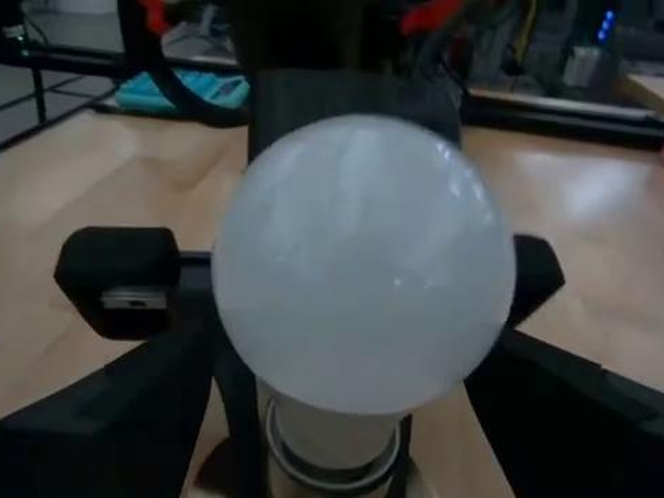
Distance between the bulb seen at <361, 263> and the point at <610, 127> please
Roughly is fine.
0.61 m.

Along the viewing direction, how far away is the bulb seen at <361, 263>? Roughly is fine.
0.07 m.

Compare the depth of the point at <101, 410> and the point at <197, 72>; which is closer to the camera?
The point at <101, 410>.

